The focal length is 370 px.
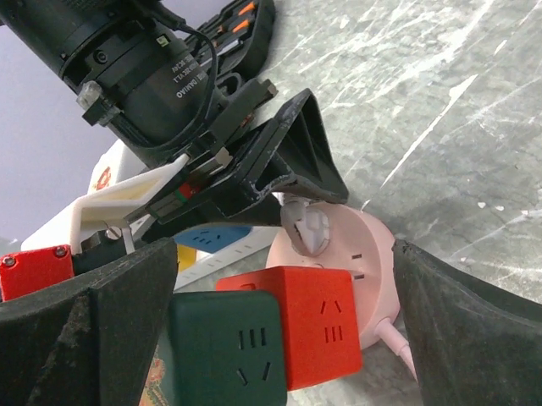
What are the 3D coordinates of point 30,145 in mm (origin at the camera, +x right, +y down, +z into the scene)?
(-425, -103, 677)

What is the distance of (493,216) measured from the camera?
0.683 feet

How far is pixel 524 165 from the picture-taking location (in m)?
0.205

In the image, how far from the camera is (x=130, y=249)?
0.491 feet

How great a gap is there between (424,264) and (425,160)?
0.543 ft

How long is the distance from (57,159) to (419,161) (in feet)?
2.224

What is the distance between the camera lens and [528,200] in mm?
197

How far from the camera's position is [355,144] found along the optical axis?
30.9 centimetres

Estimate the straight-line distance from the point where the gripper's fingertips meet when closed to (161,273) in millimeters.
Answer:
47

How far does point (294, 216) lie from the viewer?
24.2 centimetres

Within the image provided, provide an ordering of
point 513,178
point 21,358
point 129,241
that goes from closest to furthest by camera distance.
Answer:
point 21,358, point 129,241, point 513,178

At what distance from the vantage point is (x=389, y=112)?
0.964 feet

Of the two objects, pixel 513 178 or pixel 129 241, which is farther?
pixel 513 178

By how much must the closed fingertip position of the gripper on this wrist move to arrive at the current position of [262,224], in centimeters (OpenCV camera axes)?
(-1.0, -0.3, 10.9)

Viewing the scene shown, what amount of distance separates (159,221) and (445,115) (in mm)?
206

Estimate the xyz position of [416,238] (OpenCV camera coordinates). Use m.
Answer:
(0.097, 0.023, 0.239)

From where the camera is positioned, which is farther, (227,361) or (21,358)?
(227,361)

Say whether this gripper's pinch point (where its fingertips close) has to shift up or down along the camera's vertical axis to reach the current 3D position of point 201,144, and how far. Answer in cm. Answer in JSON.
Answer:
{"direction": "up", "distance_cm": 4.4}

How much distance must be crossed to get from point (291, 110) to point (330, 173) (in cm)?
5.6

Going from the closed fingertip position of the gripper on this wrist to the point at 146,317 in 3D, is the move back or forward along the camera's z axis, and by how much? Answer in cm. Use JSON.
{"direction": "back", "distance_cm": 2.7}

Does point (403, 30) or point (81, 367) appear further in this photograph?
point (403, 30)

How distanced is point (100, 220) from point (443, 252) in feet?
0.627

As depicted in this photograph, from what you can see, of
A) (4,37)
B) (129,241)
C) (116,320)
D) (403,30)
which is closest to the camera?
(116,320)

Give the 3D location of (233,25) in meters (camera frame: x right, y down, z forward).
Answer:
(-0.053, -0.251, 0.522)

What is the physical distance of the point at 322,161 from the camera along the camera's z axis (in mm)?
236

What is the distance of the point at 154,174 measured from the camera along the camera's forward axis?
0.167 m

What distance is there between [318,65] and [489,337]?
362mm
